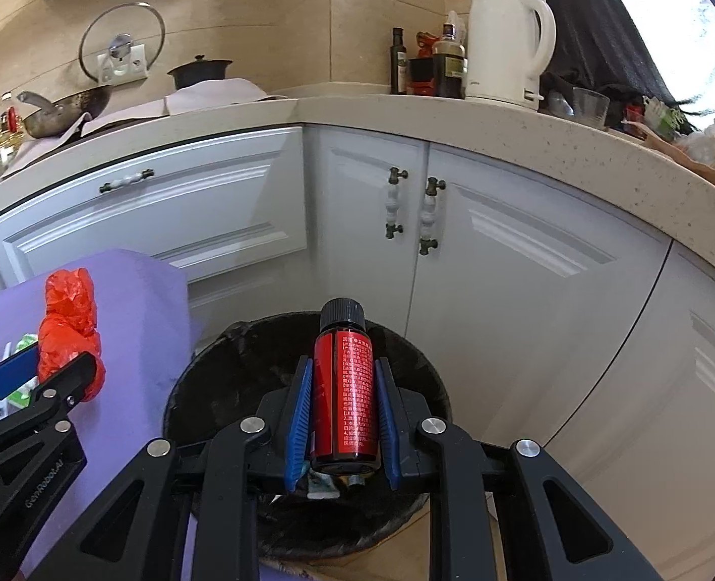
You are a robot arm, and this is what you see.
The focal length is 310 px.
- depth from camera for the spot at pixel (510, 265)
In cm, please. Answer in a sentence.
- The spot at pixel (510, 265) has a depth from the camera of 36 cm.
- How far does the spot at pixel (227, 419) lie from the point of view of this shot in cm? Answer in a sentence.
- The camera is separated from the spot at pixel (227, 419) by 32 cm.
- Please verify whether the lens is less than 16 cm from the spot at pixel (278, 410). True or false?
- True.
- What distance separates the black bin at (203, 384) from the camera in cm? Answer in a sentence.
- The estimated depth of the black bin at (203, 384) from the camera is 30 cm.
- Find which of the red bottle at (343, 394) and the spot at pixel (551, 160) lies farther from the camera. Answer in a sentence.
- Given the red bottle at (343, 394) and the spot at pixel (551, 160), the farther one from the lens is the spot at pixel (551, 160).
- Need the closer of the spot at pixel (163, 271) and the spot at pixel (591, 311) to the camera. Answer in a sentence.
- Between the spot at pixel (591, 311) and the spot at pixel (163, 271), the nearer to the camera turns out to be the spot at pixel (591, 311).
